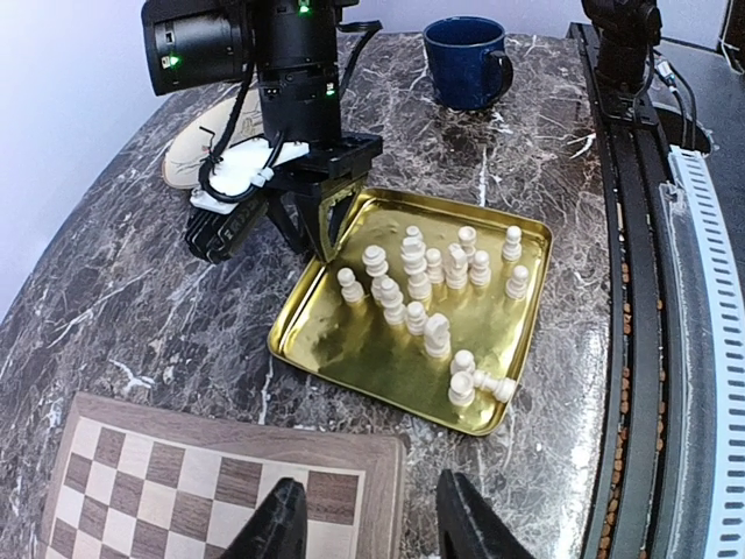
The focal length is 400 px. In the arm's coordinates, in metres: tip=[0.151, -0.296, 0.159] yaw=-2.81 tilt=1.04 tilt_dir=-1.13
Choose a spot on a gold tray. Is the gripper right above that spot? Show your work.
Gold tray: at (340, 342)
Spot straight below the gripper: (416, 512)
Error right in the picture ~ -0.048 m
Error up in the picture ~ 0.121 m
Picture right, in the arm's axes = (cos(yaw), sin(yaw)) = (cos(-2.81), sin(-2.81)) = (-0.946, -0.326)
Picture up, in the arm's axes = (-sin(yaw), cos(yaw)) = (0.326, -0.946)
Move = error right * picture right + error up * picture up = -0.048 * (-0.946, -0.326) + 0.121 * (0.326, -0.946) = (0.085, -0.099) m
Target = tip + move = (0.151, -0.296) + (0.085, -0.099) = (0.236, -0.395) m
Length of the move = sqrt(0.085**2 + (-0.099)**2) = 0.130 m
Lined up (within 0.02 m)? 0.130 >= 0.02, so no
